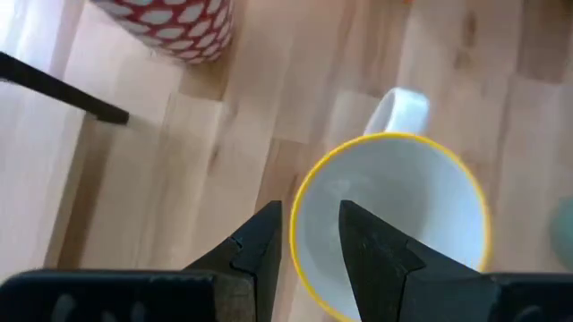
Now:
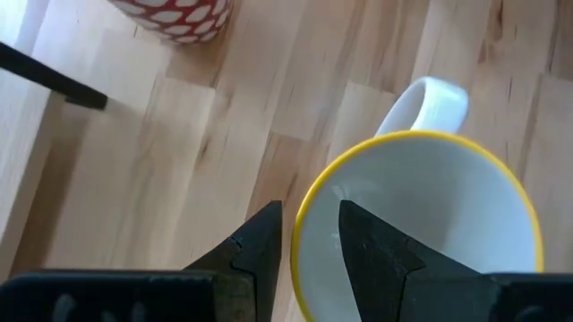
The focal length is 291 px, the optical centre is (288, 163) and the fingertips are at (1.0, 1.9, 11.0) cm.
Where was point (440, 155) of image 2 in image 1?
[410, 153]
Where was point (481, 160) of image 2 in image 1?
[444, 158]
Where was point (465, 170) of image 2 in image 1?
[432, 167]
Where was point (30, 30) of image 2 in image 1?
[61, 56]
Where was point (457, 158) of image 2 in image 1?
[425, 154]
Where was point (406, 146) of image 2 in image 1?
[380, 146]
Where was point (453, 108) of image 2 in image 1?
[417, 113]
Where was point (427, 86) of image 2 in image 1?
[396, 95]
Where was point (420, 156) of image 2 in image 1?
[395, 153]
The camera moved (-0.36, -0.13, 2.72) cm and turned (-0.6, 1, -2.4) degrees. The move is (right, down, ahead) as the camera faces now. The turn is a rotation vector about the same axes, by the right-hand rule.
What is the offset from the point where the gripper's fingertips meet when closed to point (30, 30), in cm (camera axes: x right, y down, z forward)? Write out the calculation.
In image 1: (61, 56)
Lens distortion: small, but there's too little parallax to triangulate reliably
Estimated depth ≈ 20.3 cm
Right of the camera ≈ -18.2 cm
Down from the camera ≈ -9.4 cm
From the fingertips = (right, down, depth) - fingertips = (-18.2, -9.4, 20.3) - (1.0, 1.9, 11.0) = (-19.2, -11.3, 9.3) cm
Is that point where the fingertips would close? no
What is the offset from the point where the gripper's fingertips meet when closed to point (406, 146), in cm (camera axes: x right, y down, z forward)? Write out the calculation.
In image 1: (380, 146)
Lens distortion: small
With the camera's turn undone = (380, 146) rotated by (0.6, -1, 2.4) degrees = (375, 147)
Parallax in x = 375 - 406 = -31 px
Pixels from centre = 375 - 288 = 87 px
Depth = (focal length × move right - pixels from centre × move ahead) / parallax = (291 × (-0.36) - 87 × 2.72) / (-31) = (-104.76 - 236.64) / (-31) = -341.4 / (-31) = 11.0 cm
Right of the camera = (x - centre x) × depth / focal length = (406 - 288) × 11.0 / 291 = 4.5 cm
Down from the camera = (y - centre y) × depth / focal length = (146 - 163) × 11.0 / 291 = -0.6 cm
From the fingertips = (right, down, depth) - fingertips = (4.5, -0.6, 11.0) - (1.0, 1.9, 11.0) = (3.5, -2.5, 0.0) cm
Is that point where the fingertips would close? no
